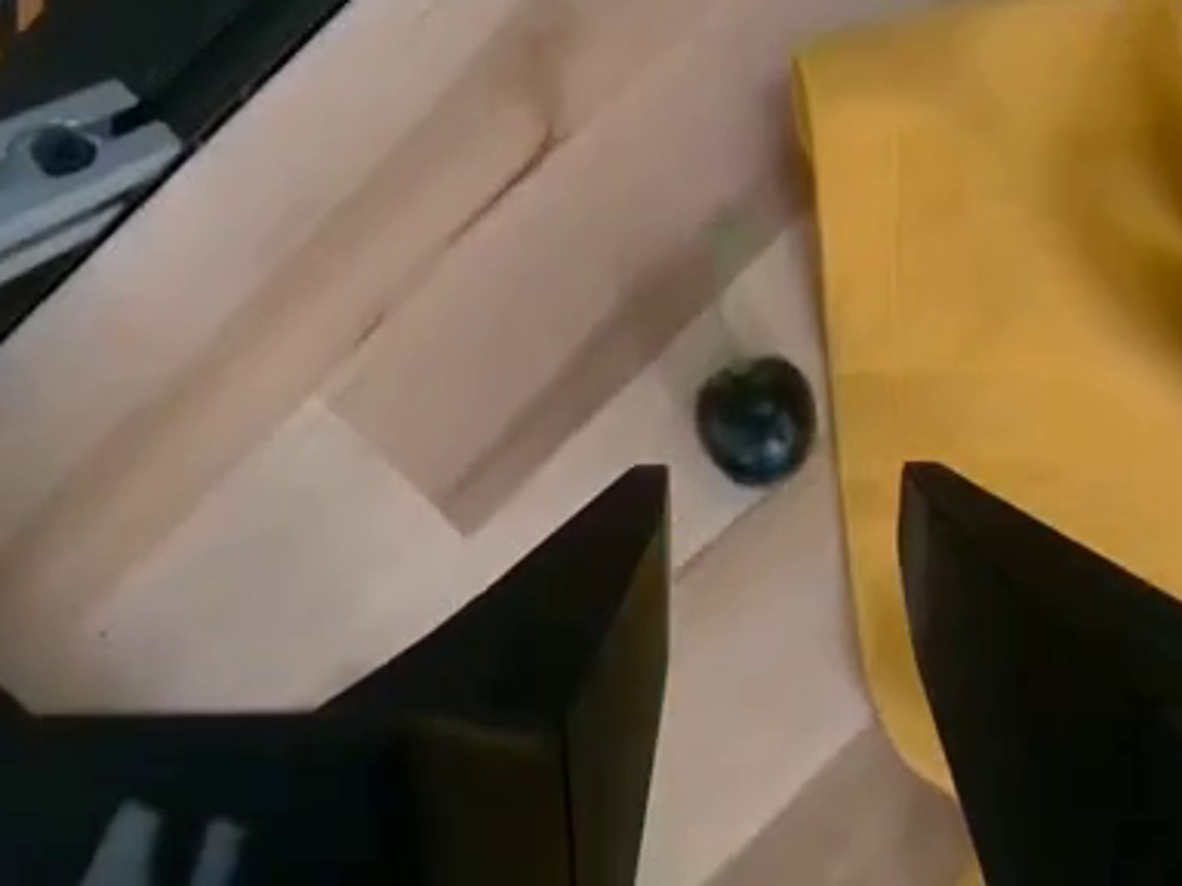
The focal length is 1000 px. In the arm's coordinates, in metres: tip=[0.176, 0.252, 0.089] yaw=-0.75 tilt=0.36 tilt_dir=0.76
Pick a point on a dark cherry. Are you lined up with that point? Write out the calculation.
Dark cherry: pixel (755, 398)
Where the gripper would land: (750, 432)
Error right in the picture ≈ 0.002 m
Error up in the picture ≈ 0.007 m
Picture right, in the arm's axes = (cos(yaw), sin(yaw)) = (cos(-0.75), sin(-0.75)) = (0.732, -0.682)
Picture up, in the arm's axes = (-sin(yaw), cos(yaw)) = (0.682, 0.732)
Move = error right × picture right + error up × picture up = 0.002 × (0.732, -0.682) + 0.007 × (0.682, 0.732) = (0.006, 0.004) m
Target = tip + move = (0.176, 0.252) + (0.006, 0.004) = (0.182, 0.256) m
Length of the move = √(0.006² + 0.004²) = 0.007 m
Lined up (within 0.02 m)? 0.007 < 0.02, so yes
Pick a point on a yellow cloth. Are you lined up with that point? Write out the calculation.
Yellow cloth: pixel (1103, 333)
Where the gripper would land: (750, 432)
Error right in the picture ≈ 0.067 m
Error up in the picture ≈ 0.019 m
Picture right, in the arm's axes = (cos(yaw), sin(yaw)) = (cos(-0.75), sin(-0.75)) = (0.732, -0.682)
Picture up, in the arm's axes = (-sin(yaw), cos(yaw)) = (0.682, 0.732)
Move = error right × picture right + error up × picture up = 0.067 × (0.732, -0.682) + 0.019 × (0.682, 0.732) = (0.062, -0.032) m
Target = tip + move = (0.176, 0.252) + (0.062, -0.032) = (0.238, 0.220) m
Length of the move = √(0.062² + (-0.032)²) = 0.070 m
Lined up (within 0.02 m)? 0.070 ≥ 0.02, so no
